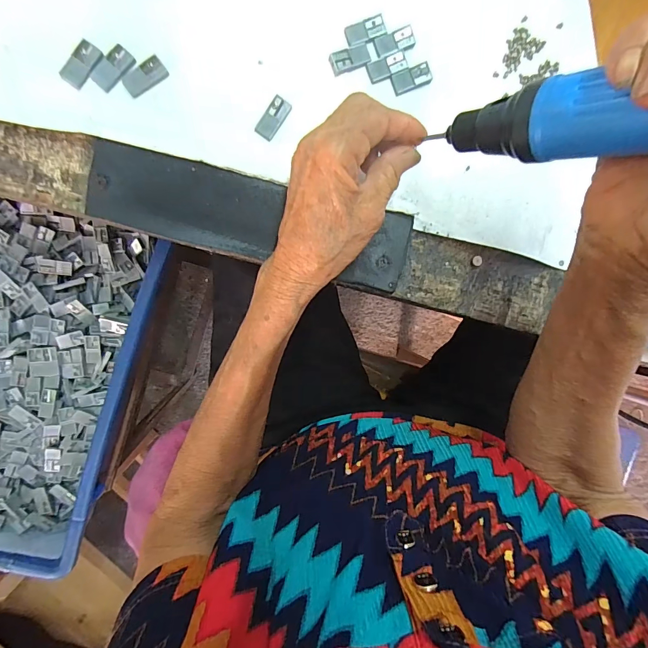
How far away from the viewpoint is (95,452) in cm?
36.3

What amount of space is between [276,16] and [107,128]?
141 mm

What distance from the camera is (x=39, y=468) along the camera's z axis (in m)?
0.383

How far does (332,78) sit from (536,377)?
0.245 meters

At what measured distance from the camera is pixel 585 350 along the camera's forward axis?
200 mm

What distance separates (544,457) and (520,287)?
126mm

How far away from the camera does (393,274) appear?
26.6 cm

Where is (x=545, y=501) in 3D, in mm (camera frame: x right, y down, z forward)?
(142, 114, 237)

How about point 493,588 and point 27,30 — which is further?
point 27,30

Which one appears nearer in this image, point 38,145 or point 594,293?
point 594,293

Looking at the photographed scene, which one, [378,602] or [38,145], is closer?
[378,602]

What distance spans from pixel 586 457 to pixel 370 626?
164mm

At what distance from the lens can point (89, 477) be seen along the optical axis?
1.200 ft

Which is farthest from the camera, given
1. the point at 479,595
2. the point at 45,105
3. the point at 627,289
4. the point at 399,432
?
the point at 399,432

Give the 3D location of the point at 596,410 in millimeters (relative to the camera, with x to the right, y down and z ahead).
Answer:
(158, 50, 214)

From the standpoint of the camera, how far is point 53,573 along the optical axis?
0.382m

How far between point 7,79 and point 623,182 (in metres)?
0.339

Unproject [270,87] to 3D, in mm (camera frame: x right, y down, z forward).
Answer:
(-37, -162, 252)

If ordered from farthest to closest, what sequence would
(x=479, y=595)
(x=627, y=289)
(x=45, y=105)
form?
(x=45, y=105)
(x=479, y=595)
(x=627, y=289)

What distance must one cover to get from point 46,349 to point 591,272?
444mm

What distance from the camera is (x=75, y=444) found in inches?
14.82

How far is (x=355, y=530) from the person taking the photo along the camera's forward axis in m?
0.228

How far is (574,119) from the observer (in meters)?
0.142
